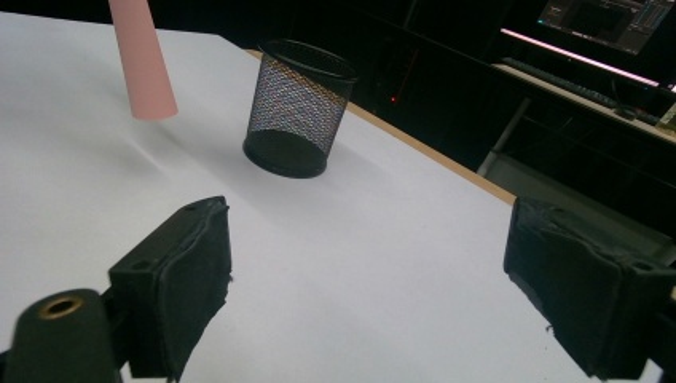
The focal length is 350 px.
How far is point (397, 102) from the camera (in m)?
1.925
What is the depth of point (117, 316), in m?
0.061
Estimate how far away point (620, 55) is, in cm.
126.5
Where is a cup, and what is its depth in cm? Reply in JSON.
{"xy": [306, 82], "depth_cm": 26.7}
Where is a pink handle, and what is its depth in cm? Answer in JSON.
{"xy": [147, 75], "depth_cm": 23.0}
